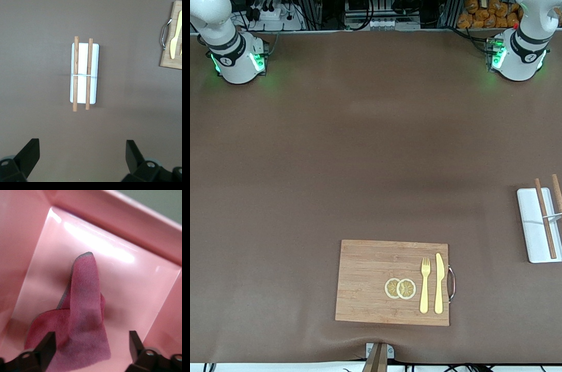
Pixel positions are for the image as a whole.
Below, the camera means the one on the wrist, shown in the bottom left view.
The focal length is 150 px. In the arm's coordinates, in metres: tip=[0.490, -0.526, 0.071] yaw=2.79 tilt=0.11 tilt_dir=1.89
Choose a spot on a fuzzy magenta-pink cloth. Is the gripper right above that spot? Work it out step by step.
Fuzzy magenta-pink cloth: pixel (82, 319)
Going straight down, the gripper lands at: (92, 328)
Gap right in the picture ≈ -0.012 m
Gap up in the picture ≈ 0.012 m
Picture right, in the arm's axes = (cos(yaw), sin(yaw)) = (cos(2.79), sin(2.79)) = (-0.939, 0.344)
Picture up, in the arm's axes = (-sin(yaw), cos(yaw)) = (-0.344, -0.939)
Move = gap right × picture right + gap up × picture up = -0.012 × (-0.939, 0.344) + 0.012 × (-0.344, -0.939) = (0.007, -0.015) m
Goal = tip + move = (0.490, -0.526) + (0.007, -0.015) = (0.497, -0.541) m
Length of the move = √(0.007² + (-0.015)²) = 0.017 m
Lined up (within 0.02 m)? 0.017 < 0.02, so yes
